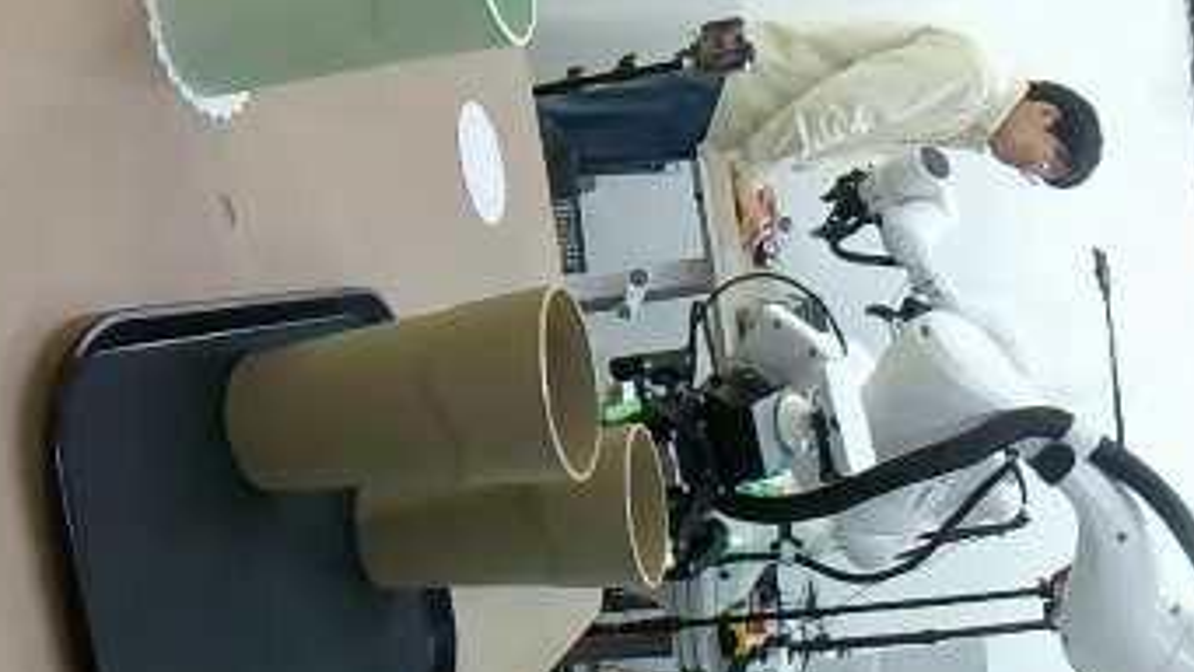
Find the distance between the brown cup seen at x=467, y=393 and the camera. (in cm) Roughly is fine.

52cm

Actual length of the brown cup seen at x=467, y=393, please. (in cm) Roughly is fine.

17cm

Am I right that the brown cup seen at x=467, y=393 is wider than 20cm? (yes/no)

no

